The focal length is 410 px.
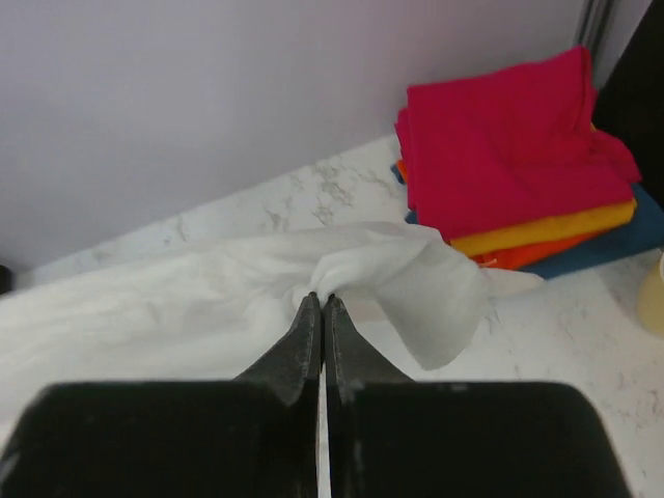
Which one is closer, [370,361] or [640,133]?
[370,361]

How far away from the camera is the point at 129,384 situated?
0.114 ft

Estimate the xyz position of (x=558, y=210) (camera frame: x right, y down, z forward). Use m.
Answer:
(0.239, -0.042, 0.421)

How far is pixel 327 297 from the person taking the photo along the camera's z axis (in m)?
0.144

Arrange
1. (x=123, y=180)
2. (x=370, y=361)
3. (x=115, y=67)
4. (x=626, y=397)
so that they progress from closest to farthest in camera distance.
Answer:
1. (x=370, y=361)
2. (x=626, y=397)
3. (x=115, y=67)
4. (x=123, y=180)

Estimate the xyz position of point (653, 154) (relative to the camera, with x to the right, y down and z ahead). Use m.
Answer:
(0.360, -0.107, 0.447)

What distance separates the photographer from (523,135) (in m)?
0.456

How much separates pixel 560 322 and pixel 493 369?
0.094 metres

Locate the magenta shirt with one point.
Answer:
(508, 136)

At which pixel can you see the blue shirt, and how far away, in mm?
[623,244], 451 mm

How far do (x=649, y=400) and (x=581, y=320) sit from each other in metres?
0.095

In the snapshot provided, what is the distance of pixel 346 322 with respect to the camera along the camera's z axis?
117mm

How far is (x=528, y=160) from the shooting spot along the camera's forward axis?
1.467ft

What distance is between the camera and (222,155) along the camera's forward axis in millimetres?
619

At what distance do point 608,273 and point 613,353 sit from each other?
9.3cm

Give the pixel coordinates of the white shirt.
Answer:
[188, 301]

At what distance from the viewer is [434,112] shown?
49.5 centimetres

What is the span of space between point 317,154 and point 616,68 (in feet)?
1.329

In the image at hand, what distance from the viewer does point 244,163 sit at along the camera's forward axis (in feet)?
2.106
